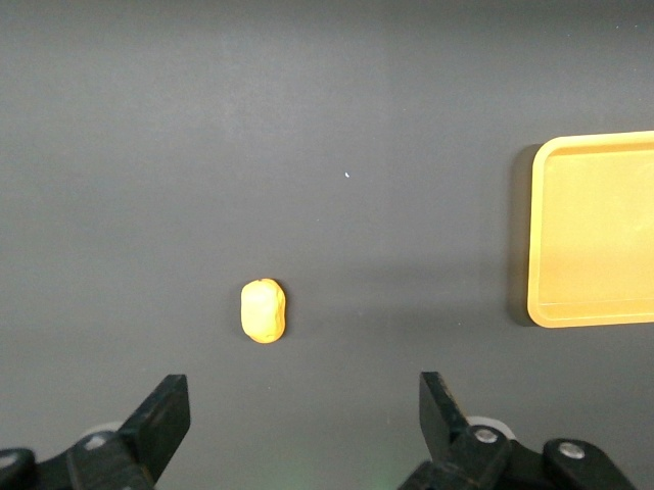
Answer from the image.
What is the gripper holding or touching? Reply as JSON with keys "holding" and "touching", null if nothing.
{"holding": null, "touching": null}
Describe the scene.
A small, lumpy yellow object lies on a plain grey surface. A yellow tray with rounded corners is partly in view at the right. Two black gripper fingers reach in from the bottom edge.
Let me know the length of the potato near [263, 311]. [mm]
89 mm
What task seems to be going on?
Possibly putting the lumpy object in the tray
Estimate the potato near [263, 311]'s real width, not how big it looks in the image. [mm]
62 mm
